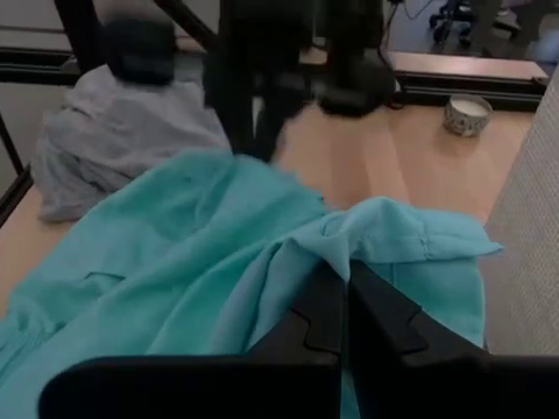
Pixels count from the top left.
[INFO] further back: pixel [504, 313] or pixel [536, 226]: pixel [504, 313]
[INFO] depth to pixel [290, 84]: 0.254 m
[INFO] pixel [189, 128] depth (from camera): 0.421 m
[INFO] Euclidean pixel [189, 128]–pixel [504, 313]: 0.353 m
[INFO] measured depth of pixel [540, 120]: 0.249 m
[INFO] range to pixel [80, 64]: 0.533 m
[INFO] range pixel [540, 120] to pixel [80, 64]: 0.550 m
